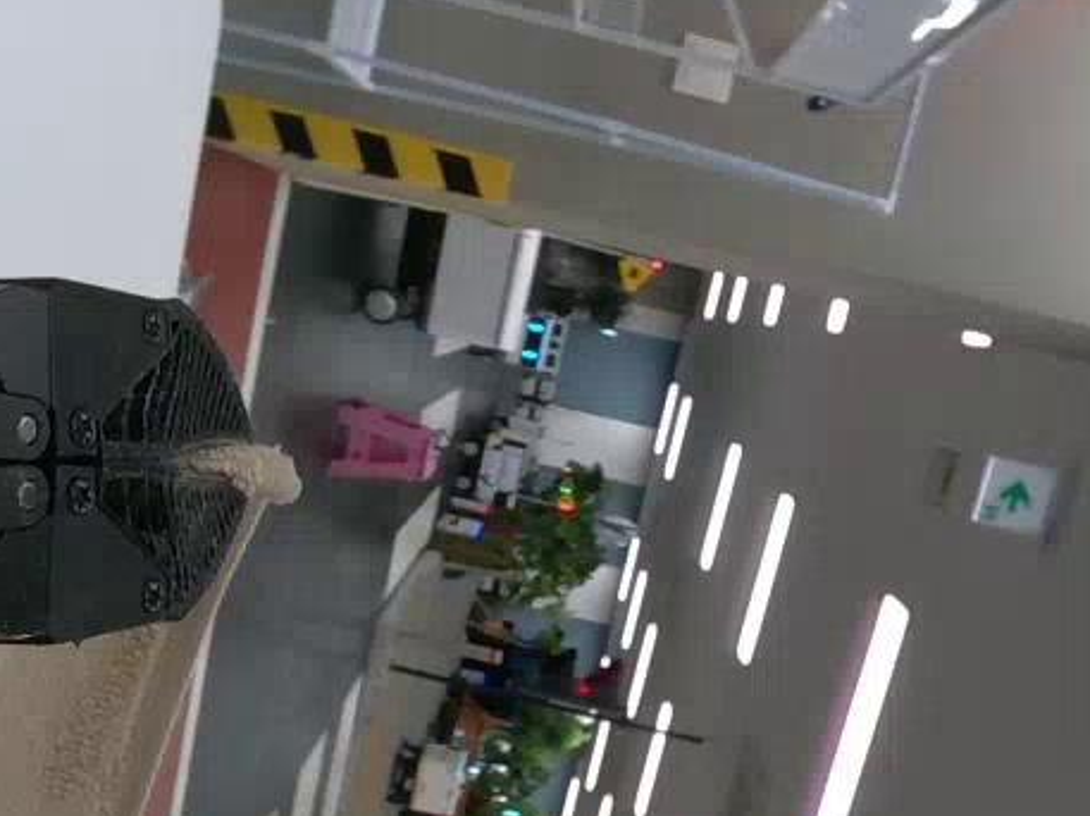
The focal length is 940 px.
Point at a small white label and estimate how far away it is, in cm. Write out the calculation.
Position in the image: (1014, 502)
Opposite edges: (980, 488), (1050, 504)
Apparent span = √((1050 − 980)² + (504 − 488)²) = 72 px
True span ≈ 23.3 cm
Depth = focal length × true span ÷ apparent span = 940 × 23.3 ÷ 72 = 304.2 cm
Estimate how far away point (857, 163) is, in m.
2.002
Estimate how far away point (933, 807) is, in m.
3.510
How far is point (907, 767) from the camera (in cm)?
379.4
